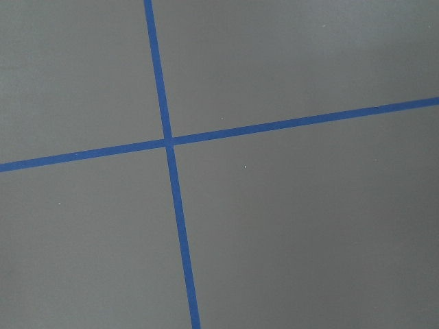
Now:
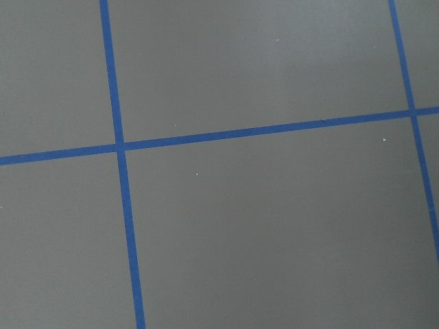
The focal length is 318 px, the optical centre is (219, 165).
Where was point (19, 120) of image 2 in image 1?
[72, 120]
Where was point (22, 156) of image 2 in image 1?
[76, 154]
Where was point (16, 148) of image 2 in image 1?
[70, 146]
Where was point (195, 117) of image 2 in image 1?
[242, 109]
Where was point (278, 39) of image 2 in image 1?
[324, 24]
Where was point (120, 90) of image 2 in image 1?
[166, 85]
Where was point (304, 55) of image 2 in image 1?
[353, 39]
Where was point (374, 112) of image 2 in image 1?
[432, 96]
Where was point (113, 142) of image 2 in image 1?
[162, 137]
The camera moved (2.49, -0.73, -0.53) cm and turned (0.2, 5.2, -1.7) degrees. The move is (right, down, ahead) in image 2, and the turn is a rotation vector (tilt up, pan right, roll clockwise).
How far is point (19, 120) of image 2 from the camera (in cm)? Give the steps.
Match in image 1: (72, 120)
Lens distortion: small
With the camera's turn undone = (72, 120) rotated by (-0.2, -5.2, 1.7) degrees = (37, 114)
Shift in x = 37 − 19 = 18 px
Pixels from centre = 37 − 219 = -182 px
Depth = (focal length × move right − pixels from centre × move ahead) / shift = (318 × 2.49 − (-182) × (-0.53)) / 18 = (791.82 − 96.46) / 18 = 695.36 / 18 = 38.6 cm
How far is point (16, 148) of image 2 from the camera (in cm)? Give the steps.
Match in image 1: (70, 146)
Lens distortion: small
With the camera's turn undone = (70, 146) rotated by (-0.2, -5.2, 1.7) degrees = (34, 141)
Shift in x = 34 − 16 = 18 px
Pixels from centre = 34 − 219 = -185 px
Depth = (focal length × move right − pixels from centre × move ahead) / shift = (318 × 2.49 − (-185) × (-0.53)) / 18 = (791.82 − 98.05) / 18 = 693.77 / 18 = 38.5 cm
